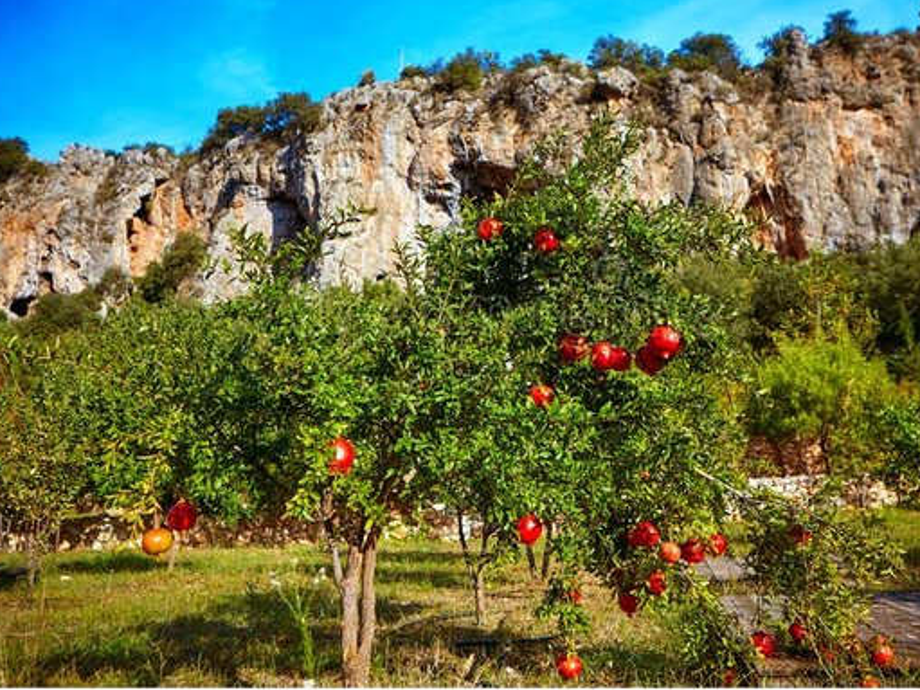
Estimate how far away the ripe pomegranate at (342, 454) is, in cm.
413.3
